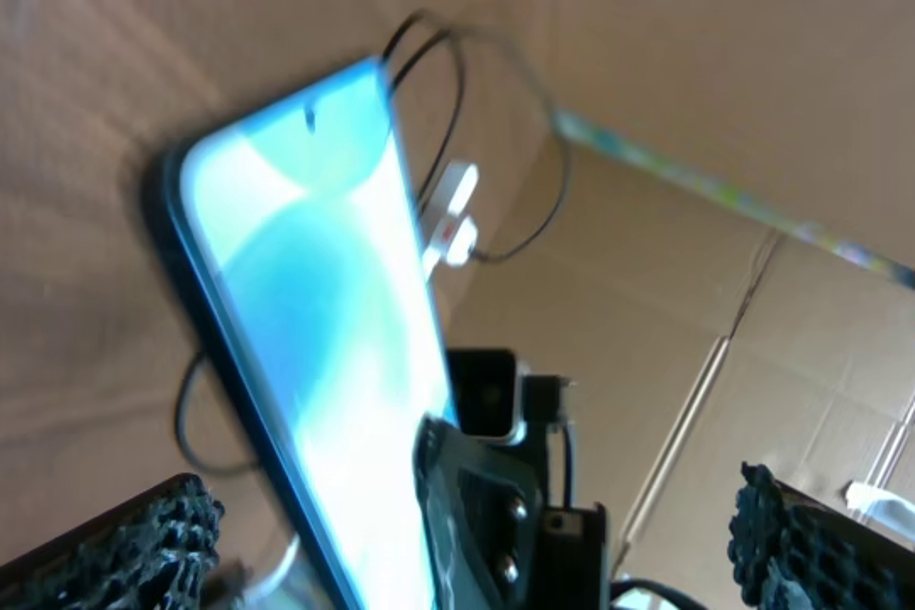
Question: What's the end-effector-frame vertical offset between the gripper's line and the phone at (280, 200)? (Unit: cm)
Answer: up: 4.9 cm

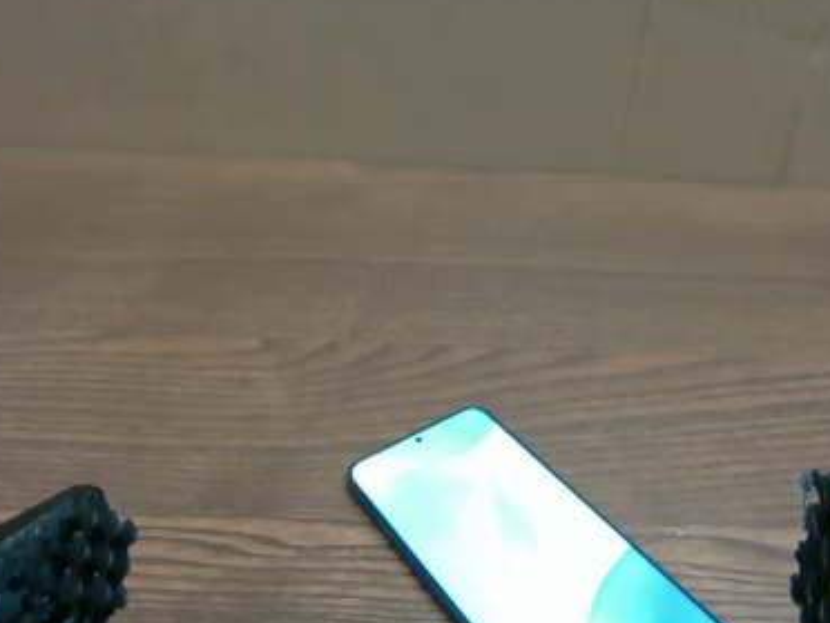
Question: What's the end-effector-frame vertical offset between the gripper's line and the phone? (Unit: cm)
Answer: down: 15.2 cm

